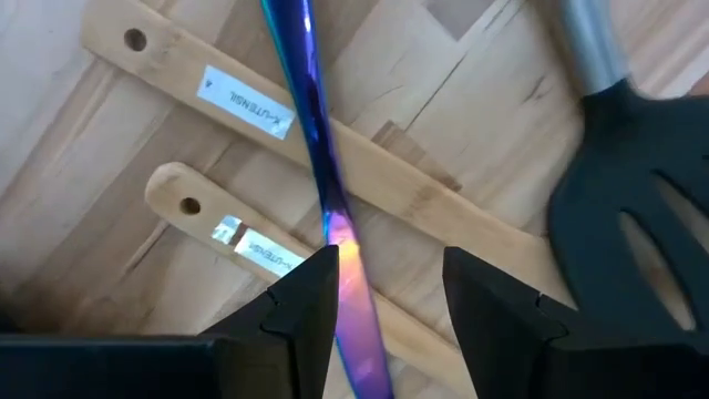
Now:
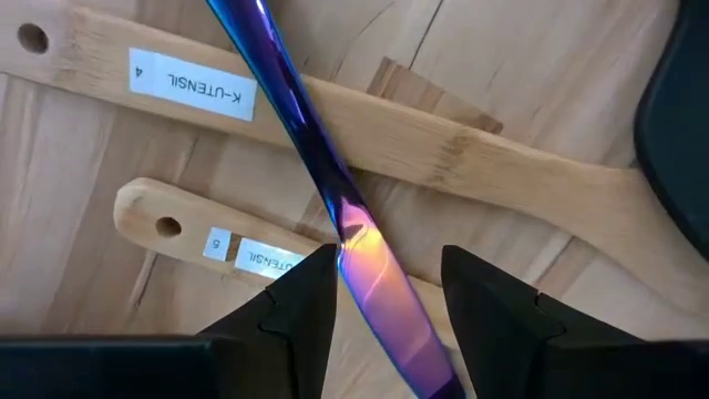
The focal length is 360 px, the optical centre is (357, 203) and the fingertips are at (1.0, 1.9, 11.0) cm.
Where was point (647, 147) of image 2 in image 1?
[553, 224]
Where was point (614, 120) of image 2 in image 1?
[535, 200]
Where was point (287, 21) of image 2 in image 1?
[328, 78]
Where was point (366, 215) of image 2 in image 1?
[351, 230]
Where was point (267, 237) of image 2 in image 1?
[268, 233]
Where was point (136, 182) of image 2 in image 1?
[174, 164]
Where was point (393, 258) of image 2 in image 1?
[363, 269]
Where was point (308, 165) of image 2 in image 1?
[317, 183]
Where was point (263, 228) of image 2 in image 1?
[266, 225]
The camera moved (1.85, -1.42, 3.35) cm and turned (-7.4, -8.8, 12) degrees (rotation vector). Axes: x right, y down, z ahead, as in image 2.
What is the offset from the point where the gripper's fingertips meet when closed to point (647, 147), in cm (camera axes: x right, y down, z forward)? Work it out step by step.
Same point in image 1: (553, 224)
Lens distortion: small
With the camera's turn undone = (553, 224) rotated by (7.4, 8.8, -12) degrees = (629, 125)
Disparity in y = 125 - 147 = -22 px
Pixels from centre = 125 - 203 = -78 px
Depth = (focal length · move down - pixels from centre · move ahead) / disparity = (360 · (-1.42) - (-78) · 3.35) / (-22) = (-511.2 - (-261.3)) / (-22) = -249.9 / (-22) = 11.4 cm
Right of the camera = (x - centre x) · depth / focal length = (647 - 357) · 11.4 / 360 = 9.2 cm
Down from the camera = (y - centre y) · depth / focal length = (147 - 203) · 11.4 / 360 = -1.8 cm
Offset = (right, down, depth) - fingertips = (9.2, -1.8, 11.4) - (1.0, 1.9, 11.0) = (8.2, -3.7, 0.4) cm
Between the fingers? no
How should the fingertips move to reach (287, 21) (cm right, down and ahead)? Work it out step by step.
Same point in image 1: (328, 78)
Lens distortion: small
With the camera's turn undone = (328, 78) rotated by (7.4, 8.8, -12) degrees = (351, 28)
Disparity in x = 351 - 287 = 64 px
Pixels from centre = 351 - 357 = -6 px
Depth = (focal length · move right - pixels from centre · move ahead) / disparity = (360 · 1.85 - (-6) · 3.35) / 64 = (666 - (-20.1)) / 64 = 686.1 / 64 = 10.7 cm
Right of the camera = (x - centre x) · depth / focal length = (287 - 357) · 10.7 / 360 = -2.1 cm
Down from the camera = (y - centre y) · depth / focal length = (21 - 203) · 10.7 / 360 = -5.4 cm
Offset = (right, down, depth) - fingertips = (-2.1, -5.4, 10.7) - (1.0, 1.9, 11.0) = (-3.1, -7.3, -0.3) cm
Between the fingers? no
